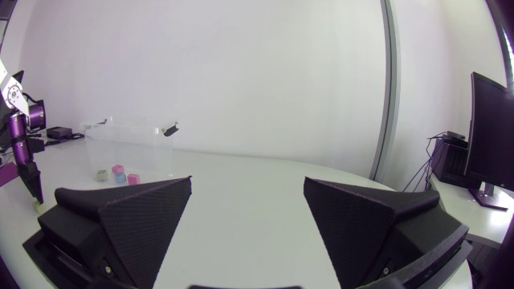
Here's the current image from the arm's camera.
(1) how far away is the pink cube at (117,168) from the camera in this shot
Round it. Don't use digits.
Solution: forty centimetres
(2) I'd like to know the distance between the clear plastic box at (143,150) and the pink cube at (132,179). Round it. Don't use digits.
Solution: ten centimetres
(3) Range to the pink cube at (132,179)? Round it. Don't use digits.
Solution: forty-one centimetres
